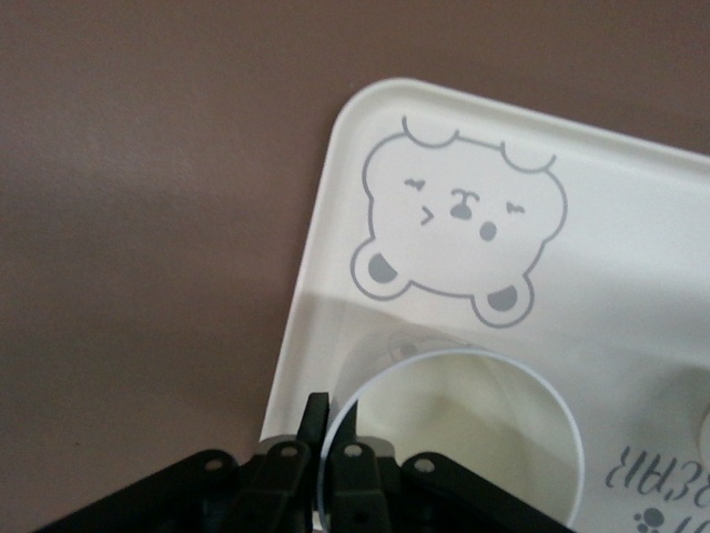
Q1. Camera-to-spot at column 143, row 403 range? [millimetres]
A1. 219 mm

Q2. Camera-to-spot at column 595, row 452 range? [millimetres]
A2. 219 mm

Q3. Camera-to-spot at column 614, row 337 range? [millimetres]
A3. 214 mm

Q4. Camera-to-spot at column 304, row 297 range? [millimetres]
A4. 209 mm

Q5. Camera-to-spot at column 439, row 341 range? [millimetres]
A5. 196 mm

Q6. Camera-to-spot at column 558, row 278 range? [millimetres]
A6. 212 mm

